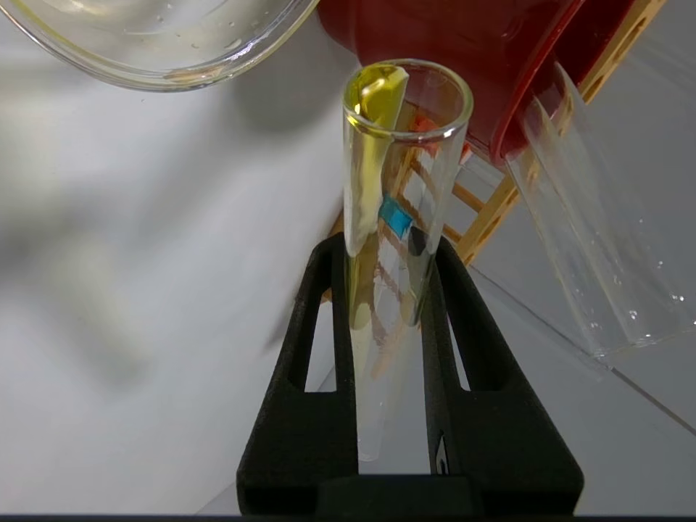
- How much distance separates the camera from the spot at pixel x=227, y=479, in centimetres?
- Looks like 62.5 cm.
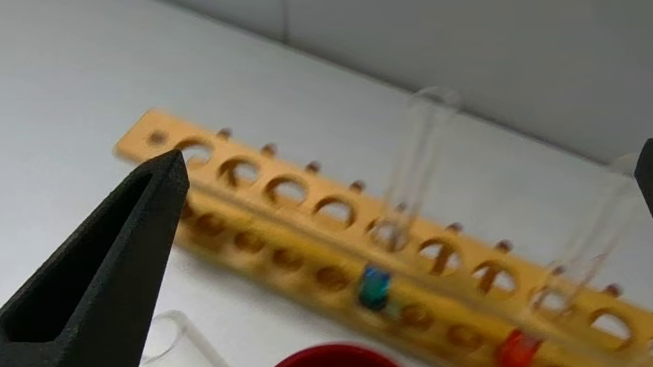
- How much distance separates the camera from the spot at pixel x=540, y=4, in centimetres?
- Looks like 39.3 cm.
